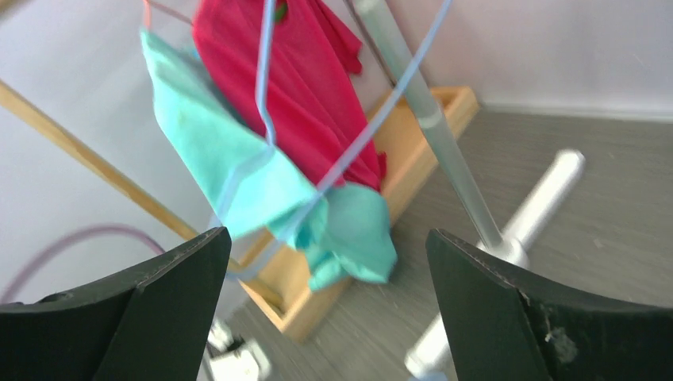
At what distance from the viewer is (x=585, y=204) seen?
0.442 m

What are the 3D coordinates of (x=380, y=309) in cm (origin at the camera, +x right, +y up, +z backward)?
(7.2, -17.2, -51.5)

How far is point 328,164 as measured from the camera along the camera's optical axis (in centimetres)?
43.9

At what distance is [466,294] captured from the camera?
0.106 m

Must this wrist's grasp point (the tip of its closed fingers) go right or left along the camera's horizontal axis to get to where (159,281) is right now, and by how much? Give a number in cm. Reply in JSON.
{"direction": "left", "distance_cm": 4.3}

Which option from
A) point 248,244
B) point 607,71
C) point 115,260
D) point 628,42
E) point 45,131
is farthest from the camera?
point 248,244

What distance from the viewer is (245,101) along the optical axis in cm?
38.2

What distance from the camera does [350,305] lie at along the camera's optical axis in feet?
1.813

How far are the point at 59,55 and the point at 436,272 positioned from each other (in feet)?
2.055

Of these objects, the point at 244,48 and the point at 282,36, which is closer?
the point at 244,48

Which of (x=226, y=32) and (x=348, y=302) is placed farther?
(x=348, y=302)

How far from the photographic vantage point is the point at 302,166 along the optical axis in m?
0.411

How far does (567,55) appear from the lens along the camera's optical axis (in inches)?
20.27

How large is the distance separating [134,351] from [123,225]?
623 mm

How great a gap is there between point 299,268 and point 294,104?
0.358 meters

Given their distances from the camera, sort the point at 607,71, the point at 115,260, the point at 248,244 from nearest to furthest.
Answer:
the point at 607,71
the point at 115,260
the point at 248,244

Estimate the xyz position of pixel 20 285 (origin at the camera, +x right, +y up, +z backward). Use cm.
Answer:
(-50.8, -14.7, -55.3)

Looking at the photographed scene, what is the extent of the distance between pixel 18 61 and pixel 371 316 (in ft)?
2.062

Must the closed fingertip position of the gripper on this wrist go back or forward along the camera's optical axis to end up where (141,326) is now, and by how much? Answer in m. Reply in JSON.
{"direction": "back", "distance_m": 0.067}

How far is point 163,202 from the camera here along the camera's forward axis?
633 mm

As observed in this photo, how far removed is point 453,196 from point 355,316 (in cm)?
25.5

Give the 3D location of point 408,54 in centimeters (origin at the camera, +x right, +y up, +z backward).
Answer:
(6.2, 11.5, -28.0)

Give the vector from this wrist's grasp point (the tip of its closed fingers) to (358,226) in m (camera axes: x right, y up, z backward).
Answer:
(0.036, -0.022, -0.286)

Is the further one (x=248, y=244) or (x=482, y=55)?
(x=248, y=244)

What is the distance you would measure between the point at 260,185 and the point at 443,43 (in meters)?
0.539

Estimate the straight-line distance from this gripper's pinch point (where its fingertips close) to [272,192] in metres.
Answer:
0.154

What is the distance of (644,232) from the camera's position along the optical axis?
0.385 metres
